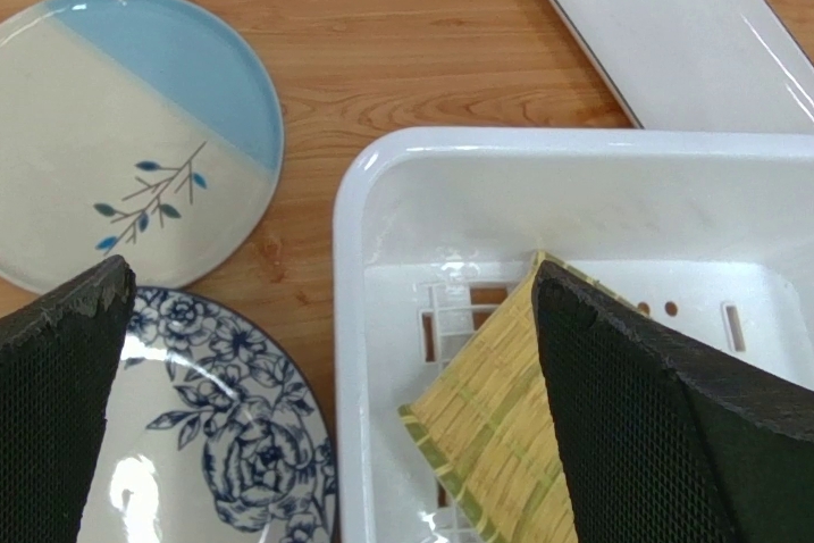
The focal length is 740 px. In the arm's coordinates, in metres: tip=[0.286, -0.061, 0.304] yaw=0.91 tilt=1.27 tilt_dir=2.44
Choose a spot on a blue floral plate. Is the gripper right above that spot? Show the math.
Blue floral plate: pixel (215, 485)
Spot straight below the gripper: (264, 410)
Error right in the image ≈ -0.024 m
Error up in the image ≈ -0.039 m
Image right, in the arm's axes = (cos(yaw), sin(yaw)) = (cos(0.91), sin(0.91)) = (0.614, 0.790)
Image up, in the arm's axes = (-sin(yaw), cos(yaw)) = (-0.790, 0.614)
Move = error right * image right + error up * image up = -0.024 * (0.614, 0.790) + (-0.039) * (-0.790, 0.614) = (0.016, -0.043) m
New position = tip + move = (0.286, -0.061) + (0.016, -0.043) = (0.302, -0.104) m
Distance to move = sqrt(0.016^2 + (-0.043)^2) = 0.046 m
Lined up (within 0.02 m)? 0.046 >= 0.02, so no
